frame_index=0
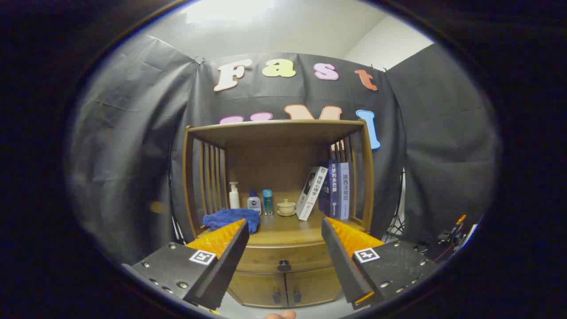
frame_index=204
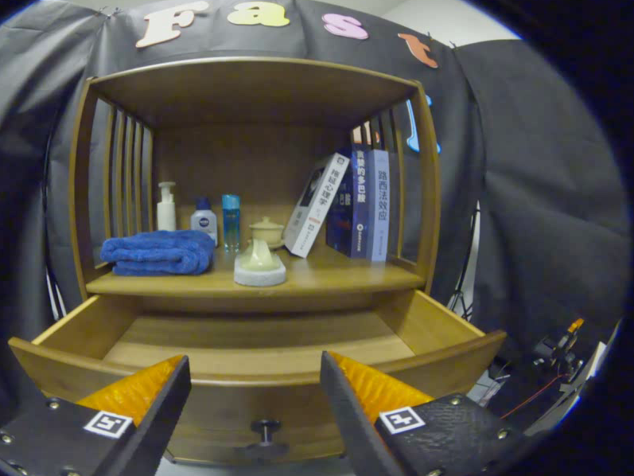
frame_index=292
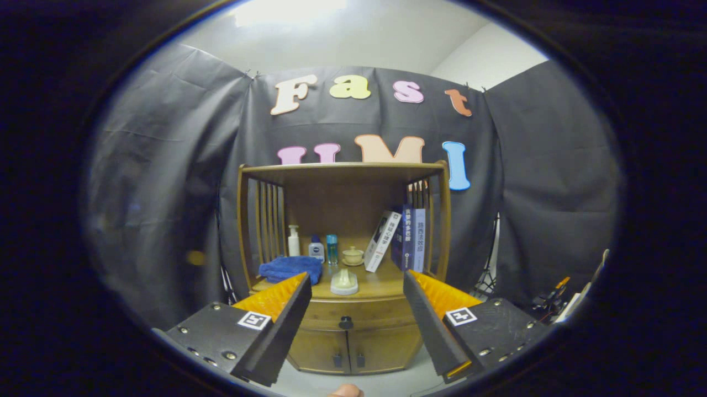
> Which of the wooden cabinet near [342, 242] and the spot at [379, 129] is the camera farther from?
the spot at [379, 129]
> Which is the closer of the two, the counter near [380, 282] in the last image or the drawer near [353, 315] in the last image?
the drawer
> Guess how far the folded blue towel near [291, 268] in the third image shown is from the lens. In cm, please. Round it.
around 47 centimetres
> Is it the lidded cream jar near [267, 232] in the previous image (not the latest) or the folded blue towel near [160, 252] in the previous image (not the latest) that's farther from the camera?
the lidded cream jar
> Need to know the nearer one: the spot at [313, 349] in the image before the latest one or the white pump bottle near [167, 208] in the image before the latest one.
the spot at [313, 349] in the image before the latest one
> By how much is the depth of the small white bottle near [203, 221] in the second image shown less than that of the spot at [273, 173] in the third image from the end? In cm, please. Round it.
16 centimetres
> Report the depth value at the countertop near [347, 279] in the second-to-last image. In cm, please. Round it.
around 39 centimetres
